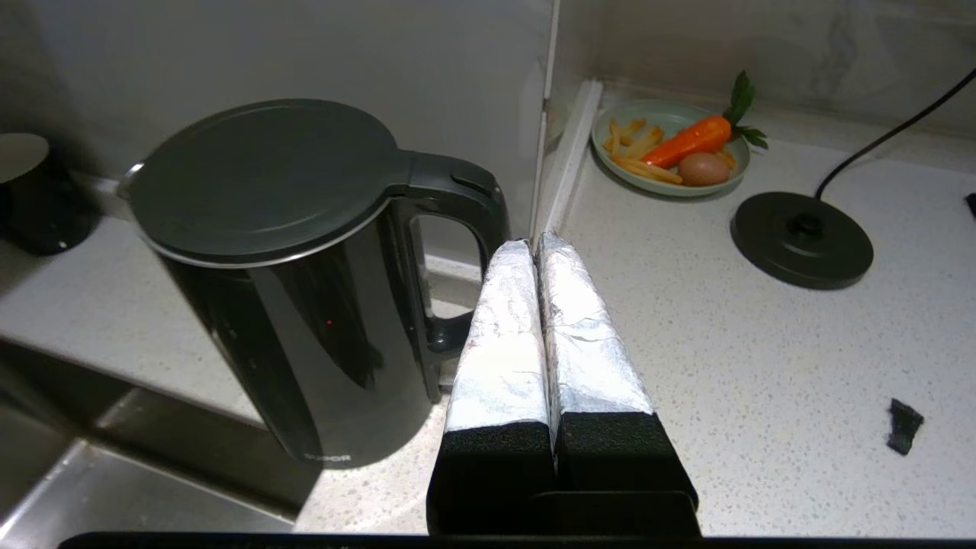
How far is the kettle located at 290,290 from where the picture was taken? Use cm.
Close to 22.5 cm.

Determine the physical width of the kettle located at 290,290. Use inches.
The kettle located at 290,290: about 6.2 in.

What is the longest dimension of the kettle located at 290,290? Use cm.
Maybe 22.8 cm.

